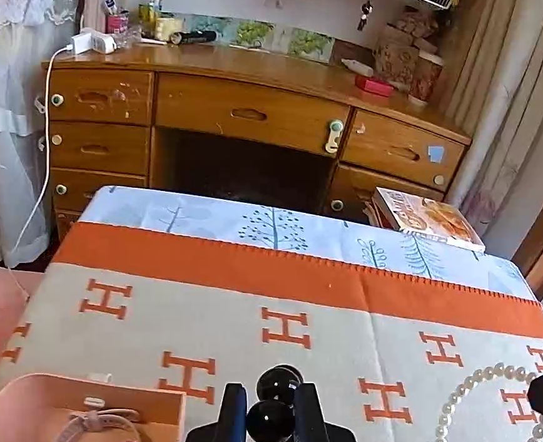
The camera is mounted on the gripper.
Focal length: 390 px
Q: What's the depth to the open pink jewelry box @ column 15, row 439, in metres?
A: 0.194 m.
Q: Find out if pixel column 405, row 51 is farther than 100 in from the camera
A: nope
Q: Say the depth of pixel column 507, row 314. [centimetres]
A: The depth is 44.3 cm.
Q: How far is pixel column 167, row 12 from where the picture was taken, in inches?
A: Maybe 49.4 in.
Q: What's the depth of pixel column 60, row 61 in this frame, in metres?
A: 0.859 m or so.
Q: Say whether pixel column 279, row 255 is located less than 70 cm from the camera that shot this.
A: yep
